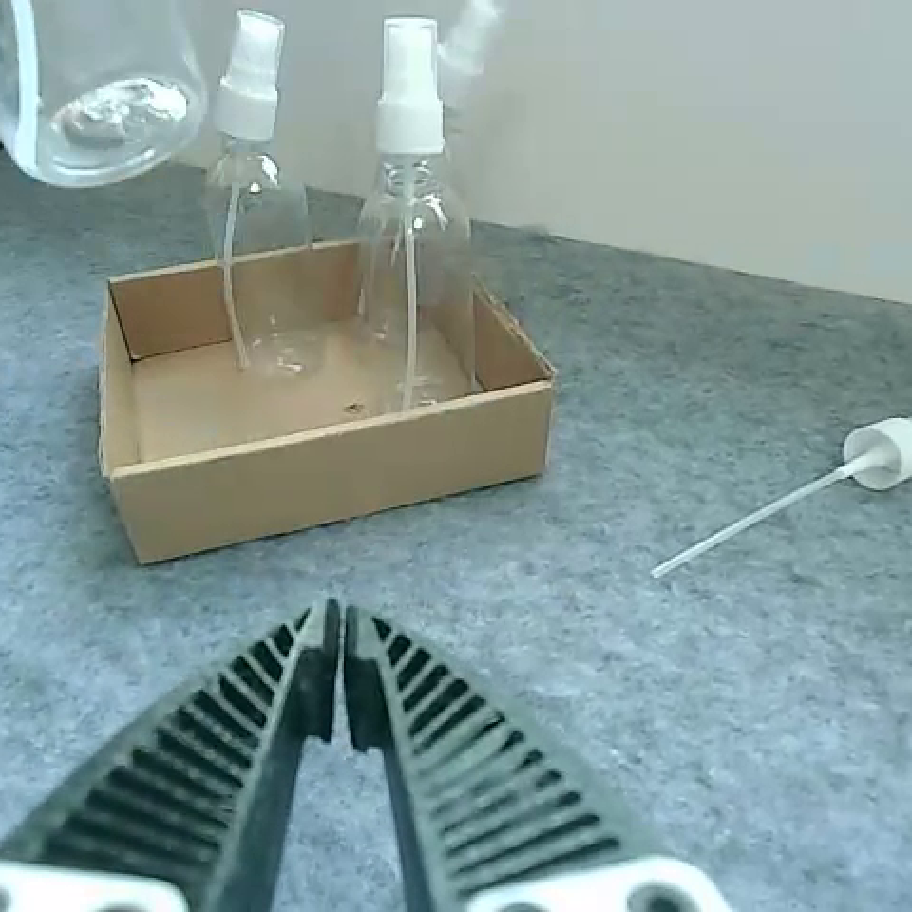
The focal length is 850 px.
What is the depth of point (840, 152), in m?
0.39
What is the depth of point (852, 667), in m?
0.25
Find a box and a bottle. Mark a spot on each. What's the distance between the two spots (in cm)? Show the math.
Box: pixel (196, 485), depth ≈ 27.8 cm
Bottle: pixel (255, 204), depth ≈ 34.2 cm
Offset across the image ≈ 11.1 cm
Depth offset = 34.2 − 27.8 = 6.4 cm
Straight-line distance = √(offset across the image² + depth offset²) = √(11.1² + 6.4²) = 12.8 cm
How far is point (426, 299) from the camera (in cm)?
31.8
